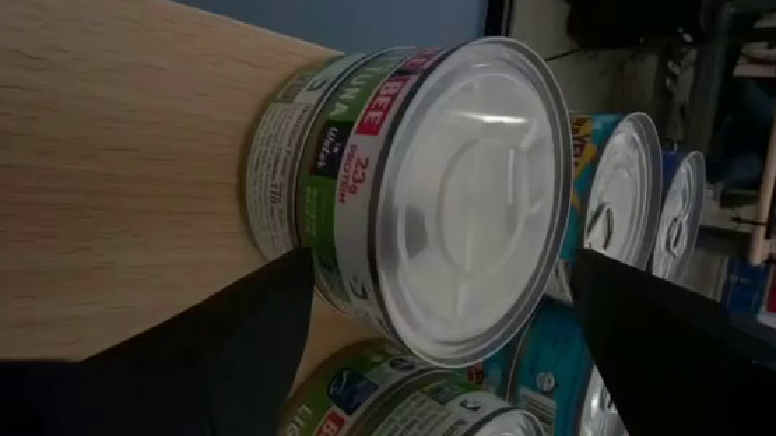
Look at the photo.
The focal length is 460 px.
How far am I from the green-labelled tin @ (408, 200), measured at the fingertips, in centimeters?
1.8 centimeters
